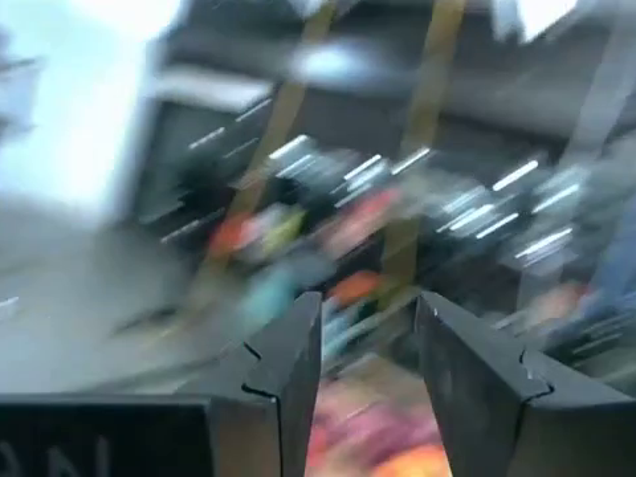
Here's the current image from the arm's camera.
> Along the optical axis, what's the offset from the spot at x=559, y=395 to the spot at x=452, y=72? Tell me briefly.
I'd say 2.46 metres.
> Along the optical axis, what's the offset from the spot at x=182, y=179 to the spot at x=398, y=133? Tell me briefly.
I'd say -0.61 metres.
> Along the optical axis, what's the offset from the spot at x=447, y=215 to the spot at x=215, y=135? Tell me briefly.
I'd say 0.73 metres.
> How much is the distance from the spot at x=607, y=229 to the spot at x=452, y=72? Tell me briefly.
That's roughly 1.22 metres.
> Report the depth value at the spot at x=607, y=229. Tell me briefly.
2.13 metres, roughly.
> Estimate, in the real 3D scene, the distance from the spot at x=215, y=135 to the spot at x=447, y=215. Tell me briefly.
About 1.80 metres, straight-line.
